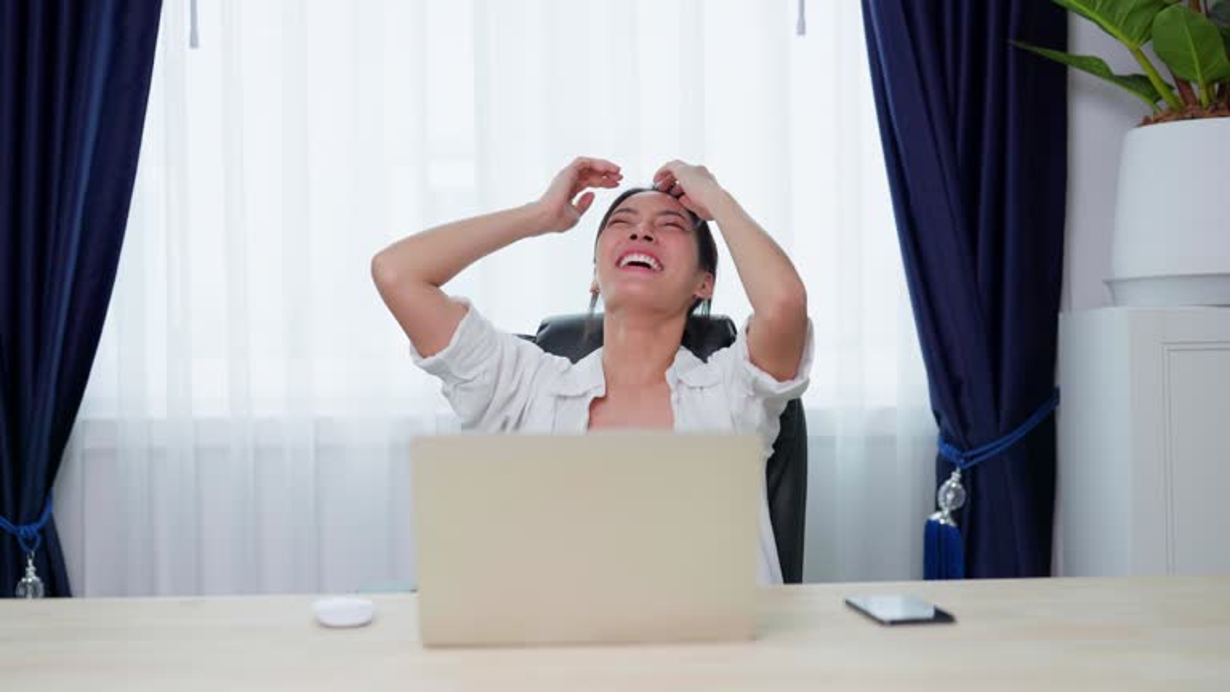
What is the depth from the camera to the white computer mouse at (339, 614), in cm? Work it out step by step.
Edge pixels: (311, 612), (375, 612)
Actual size across the view ≈ 6.0 cm
Size in pixels = 375 - 311 = 64 px
Focal length ≈ 1070 px
Distance from the camera = focal length × actual size / size in pixels = 1070 × 6.0 / 64 = 100.3 cm
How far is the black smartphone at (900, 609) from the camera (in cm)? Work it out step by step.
Edge pixels: (844, 600), (955, 620)
Actual size across the view ≈ 10.5 cm
Size in pixels = √((955 - 844)² + (620 - 600)²) = 113 px
Distance from the camera = focal length × actual size / size in pixels = 1070 × 10.5 / 113 = 99.4 cm
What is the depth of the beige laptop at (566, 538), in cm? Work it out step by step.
Edge pixels: (413, 536), (759, 532)
Actual size across the view ≈ 28.1 cm
Size in pixels = √((759 - 413)² + (536 - 532)²) = 346 px
Distance from the camera = focal length × actual size / size in pixels = 1070 × 28.1 / 346 = 86.9 cm
